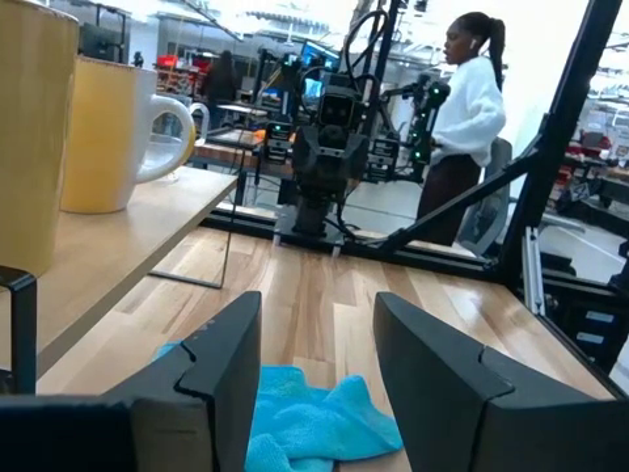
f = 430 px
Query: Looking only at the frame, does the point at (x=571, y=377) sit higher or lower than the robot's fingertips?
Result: Lower
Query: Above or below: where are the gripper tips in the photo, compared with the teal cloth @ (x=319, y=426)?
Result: Above
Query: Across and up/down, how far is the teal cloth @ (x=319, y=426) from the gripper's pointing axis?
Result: Right 0.013 m, then down 0.179 m
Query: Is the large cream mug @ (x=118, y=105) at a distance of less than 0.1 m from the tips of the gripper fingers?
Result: No
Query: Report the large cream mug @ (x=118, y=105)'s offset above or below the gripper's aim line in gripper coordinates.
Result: Up 0.044 m
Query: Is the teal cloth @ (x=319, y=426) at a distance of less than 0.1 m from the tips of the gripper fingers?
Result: No
